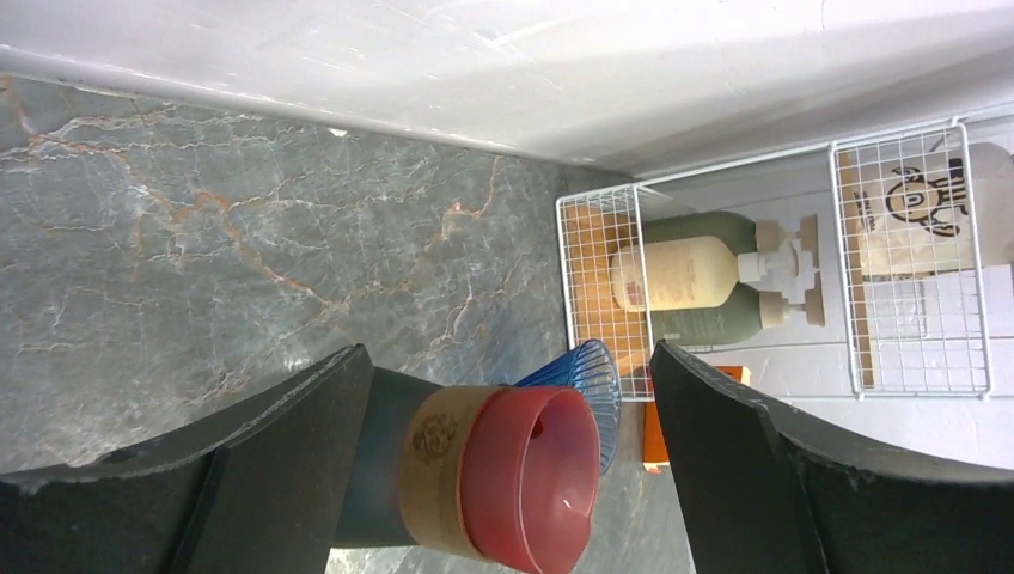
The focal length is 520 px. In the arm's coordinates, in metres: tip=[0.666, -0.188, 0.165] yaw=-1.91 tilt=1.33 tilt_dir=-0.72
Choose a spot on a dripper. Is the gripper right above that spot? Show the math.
Dripper: at (602, 385)
Where the gripper would land: (232, 374)
Error right in the image ≈ 0.236 m
Error up in the image ≈ 0.004 m
Image right, in the arm's axes = (cos(yaw), sin(yaw)) = (cos(-1.91), sin(-1.91)) = (-0.333, -0.943)
Image up, in the arm's axes = (-sin(yaw), cos(yaw)) = (0.943, -0.333)
Move = error right * image right + error up * image up = 0.236 * (-0.333, -0.943) + 0.004 * (0.943, -0.333) = (-0.075, -0.224) m
Target = tip + move = (0.666, -0.188) + (-0.075, -0.224) = (0.591, -0.412) m
Distance to move = sqrt((-0.075)^2 + (-0.224)^2) = 0.236 m
Lined up (within 0.02 m)? 0.236 >= 0.02, so no
